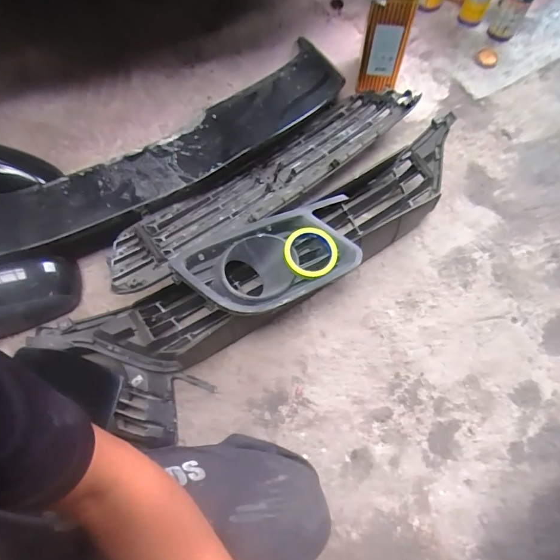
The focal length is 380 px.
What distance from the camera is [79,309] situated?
29.70 inches

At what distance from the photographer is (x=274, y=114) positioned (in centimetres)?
83.6

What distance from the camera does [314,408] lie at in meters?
0.731

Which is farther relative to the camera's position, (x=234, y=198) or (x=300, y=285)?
(x=234, y=198)

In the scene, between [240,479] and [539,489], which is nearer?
[240,479]

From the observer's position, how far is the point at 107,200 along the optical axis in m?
0.748

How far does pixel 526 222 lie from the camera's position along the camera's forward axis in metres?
0.899

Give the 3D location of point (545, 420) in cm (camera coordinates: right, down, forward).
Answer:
(54.1, 28.6, 75.7)

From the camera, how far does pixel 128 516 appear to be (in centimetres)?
34.1

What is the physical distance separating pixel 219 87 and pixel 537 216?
2.911 feet

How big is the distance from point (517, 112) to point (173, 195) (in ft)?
3.031

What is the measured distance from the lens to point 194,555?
0.350m

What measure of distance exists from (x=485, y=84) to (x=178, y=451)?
116.6 centimetres

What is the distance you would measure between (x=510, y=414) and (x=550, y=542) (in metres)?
0.233

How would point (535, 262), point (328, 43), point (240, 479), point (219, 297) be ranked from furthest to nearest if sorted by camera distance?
1. point (328, 43)
2. point (535, 262)
3. point (219, 297)
4. point (240, 479)

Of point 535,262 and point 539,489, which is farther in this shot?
point 535,262

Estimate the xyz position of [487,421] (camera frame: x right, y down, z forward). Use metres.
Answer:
(0.416, 0.284, 0.746)

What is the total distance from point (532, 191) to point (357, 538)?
875mm

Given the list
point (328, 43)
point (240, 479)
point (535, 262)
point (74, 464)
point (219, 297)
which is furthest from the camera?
point (328, 43)

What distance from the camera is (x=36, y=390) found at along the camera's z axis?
29.3cm

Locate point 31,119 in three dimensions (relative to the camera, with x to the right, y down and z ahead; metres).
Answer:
(-0.620, -0.400, 0.963)

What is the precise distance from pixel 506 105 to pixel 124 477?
3.950ft

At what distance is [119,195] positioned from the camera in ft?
2.455
